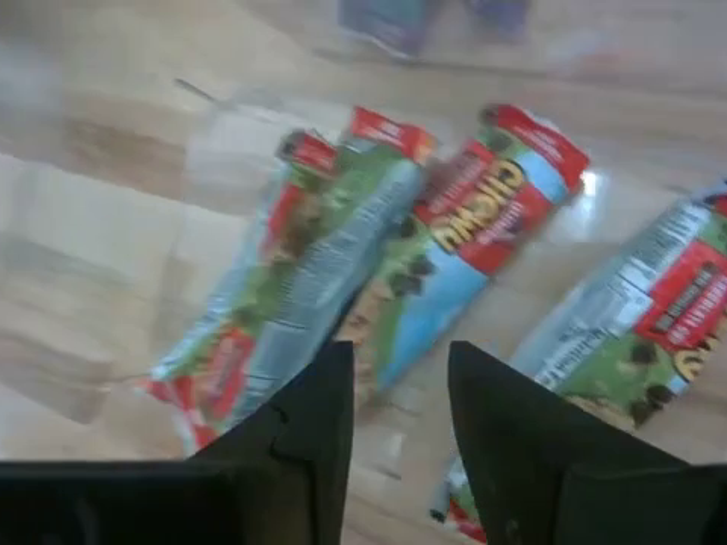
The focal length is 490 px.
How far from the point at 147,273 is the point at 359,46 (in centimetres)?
14.6

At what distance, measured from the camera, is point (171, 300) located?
0.234 metres

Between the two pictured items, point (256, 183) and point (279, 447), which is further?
point (256, 183)

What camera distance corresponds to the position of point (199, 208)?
22.8 centimetres

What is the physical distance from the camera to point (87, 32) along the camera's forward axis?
0.847ft

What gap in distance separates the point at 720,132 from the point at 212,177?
0.639 feet

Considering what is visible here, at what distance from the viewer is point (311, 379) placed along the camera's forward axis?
0.083m

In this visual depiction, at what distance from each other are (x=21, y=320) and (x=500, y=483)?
0.295m

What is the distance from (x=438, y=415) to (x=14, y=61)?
12.13 inches

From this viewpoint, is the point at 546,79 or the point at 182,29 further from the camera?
the point at 182,29

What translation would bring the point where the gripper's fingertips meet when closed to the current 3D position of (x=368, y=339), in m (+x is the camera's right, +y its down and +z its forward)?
(-0.007, 0.004, 0.061)

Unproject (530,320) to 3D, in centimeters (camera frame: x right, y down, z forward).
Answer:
(5.9, 1.7, 17.3)

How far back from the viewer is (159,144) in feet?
0.782

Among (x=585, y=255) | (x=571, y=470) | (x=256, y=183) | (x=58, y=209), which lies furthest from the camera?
(x=58, y=209)

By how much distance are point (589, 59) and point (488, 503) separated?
0.493ft

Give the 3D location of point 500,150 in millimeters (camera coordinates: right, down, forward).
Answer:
(43, -39, 156)

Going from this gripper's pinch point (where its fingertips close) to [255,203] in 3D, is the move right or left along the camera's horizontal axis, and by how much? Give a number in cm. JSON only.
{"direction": "left", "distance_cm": 5.7}

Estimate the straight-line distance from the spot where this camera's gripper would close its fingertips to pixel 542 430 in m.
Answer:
0.046

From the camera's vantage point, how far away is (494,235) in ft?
0.525

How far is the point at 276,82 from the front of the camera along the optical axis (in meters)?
0.213

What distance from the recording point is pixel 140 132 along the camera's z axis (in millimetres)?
243

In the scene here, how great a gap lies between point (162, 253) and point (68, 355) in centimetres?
8.6

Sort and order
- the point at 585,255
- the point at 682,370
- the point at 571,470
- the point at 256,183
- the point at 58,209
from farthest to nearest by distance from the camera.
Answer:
the point at 58,209
the point at 256,183
the point at 585,255
the point at 682,370
the point at 571,470

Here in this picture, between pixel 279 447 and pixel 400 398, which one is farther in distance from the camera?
pixel 400 398

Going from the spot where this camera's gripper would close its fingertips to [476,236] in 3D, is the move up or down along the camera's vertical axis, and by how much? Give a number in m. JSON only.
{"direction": "up", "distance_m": 0.031}

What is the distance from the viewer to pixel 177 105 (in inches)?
9.21

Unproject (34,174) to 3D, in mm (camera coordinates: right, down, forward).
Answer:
(-187, -56, 273)
